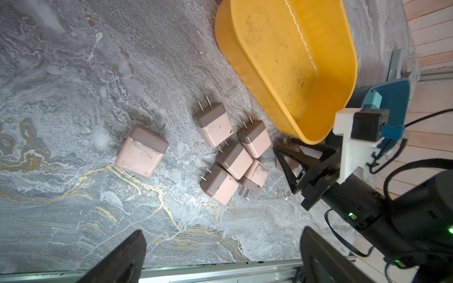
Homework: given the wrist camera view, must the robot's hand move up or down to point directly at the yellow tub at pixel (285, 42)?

up

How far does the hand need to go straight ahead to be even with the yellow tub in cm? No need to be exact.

24

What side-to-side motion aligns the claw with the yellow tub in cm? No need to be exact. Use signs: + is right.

10

